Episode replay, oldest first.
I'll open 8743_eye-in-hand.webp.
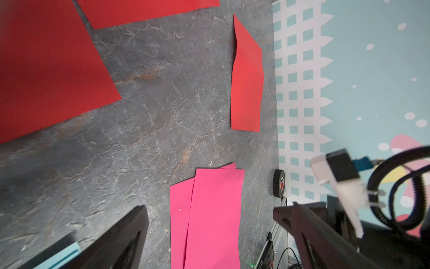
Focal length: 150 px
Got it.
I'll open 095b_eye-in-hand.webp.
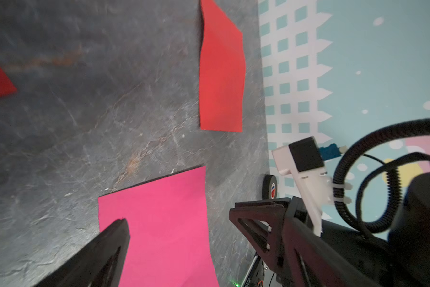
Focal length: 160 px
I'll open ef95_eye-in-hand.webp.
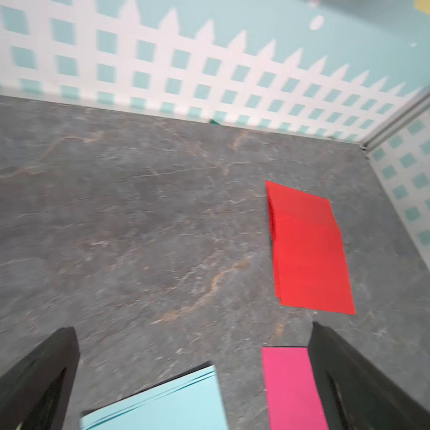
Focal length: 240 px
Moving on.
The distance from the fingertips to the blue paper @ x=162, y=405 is 227 mm.
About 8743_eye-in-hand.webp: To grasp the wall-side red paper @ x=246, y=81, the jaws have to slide right.
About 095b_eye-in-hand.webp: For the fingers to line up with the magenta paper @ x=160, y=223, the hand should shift 52 mm to the left.
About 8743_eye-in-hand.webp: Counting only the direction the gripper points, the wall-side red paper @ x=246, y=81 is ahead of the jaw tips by 279 mm.
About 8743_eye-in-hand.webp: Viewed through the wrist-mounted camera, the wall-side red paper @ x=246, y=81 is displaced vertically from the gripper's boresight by 29 mm up.
